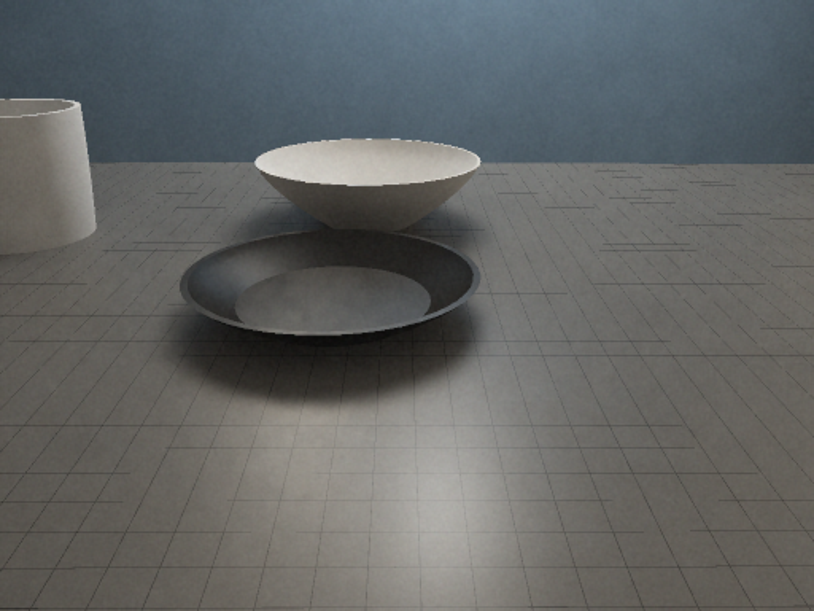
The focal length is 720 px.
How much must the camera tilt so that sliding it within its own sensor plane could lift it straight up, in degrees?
23°

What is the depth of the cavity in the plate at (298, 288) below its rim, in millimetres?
16 mm

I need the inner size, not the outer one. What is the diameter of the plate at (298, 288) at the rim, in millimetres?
150 mm

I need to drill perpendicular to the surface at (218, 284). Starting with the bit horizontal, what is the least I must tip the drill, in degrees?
56°

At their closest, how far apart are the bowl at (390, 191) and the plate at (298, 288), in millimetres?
22 mm

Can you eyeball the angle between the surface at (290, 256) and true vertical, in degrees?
57°

